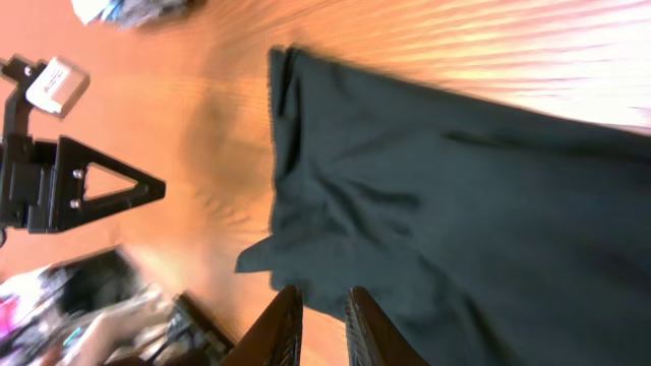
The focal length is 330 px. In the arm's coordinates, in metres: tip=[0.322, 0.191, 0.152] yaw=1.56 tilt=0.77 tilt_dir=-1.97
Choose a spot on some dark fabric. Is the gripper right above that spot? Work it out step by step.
Dark fabric: pixel (462, 204)
Spot straight below the gripper: (491, 206)
Gap right in the image ≈ -0.019 m
Gap up in the image ≈ -0.002 m
Image right, in the arm's axes = (cos(yaw), sin(yaw)) = (cos(1.56), sin(1.56)) = (0.011, 1.000)
Image up, in the arm's axes = (-sin(yaw), cos(yaw)) = (-1.000, 0.011)
Move = gap right × image right + gap up × image up = -0.019 × (0.011, 1.000) + (-0.002) × (-1.000, 0.011) = (0.002, -0.019) m
Goal = tip + move = (0.322, 0.191) + (0.002, -0.019) = (0.324, 0.172) m
Distance to move = √(0.002² + (-0.019)²) = 0.019 m
Lined up (within 0.02 m)? 0.019 < 0.02, so yes
